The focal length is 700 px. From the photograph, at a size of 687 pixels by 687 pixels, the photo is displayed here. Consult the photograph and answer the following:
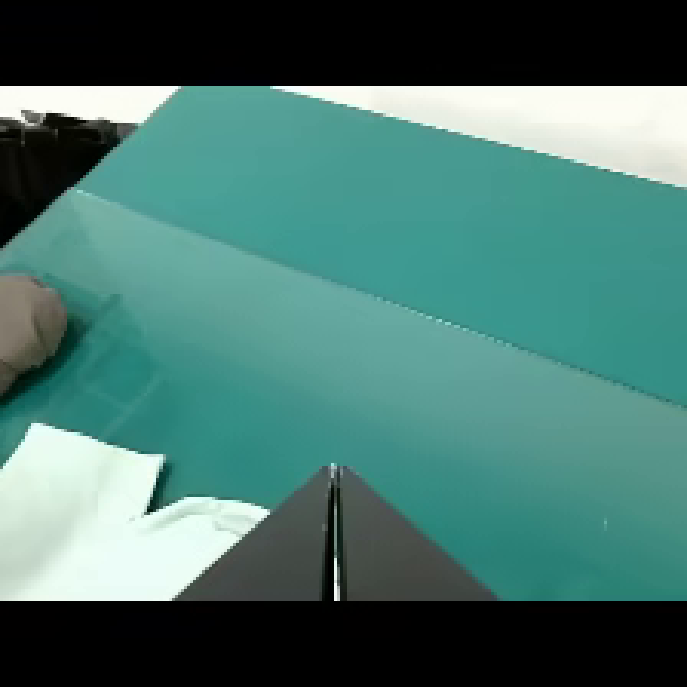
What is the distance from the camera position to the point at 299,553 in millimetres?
118

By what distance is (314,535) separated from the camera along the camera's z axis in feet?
0.415

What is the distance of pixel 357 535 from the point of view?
0.134 metres

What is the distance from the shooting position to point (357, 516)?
13.9 cm

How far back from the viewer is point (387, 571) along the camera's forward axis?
0.374ft

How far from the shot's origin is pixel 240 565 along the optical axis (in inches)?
4.53

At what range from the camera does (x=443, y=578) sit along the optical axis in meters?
0.111
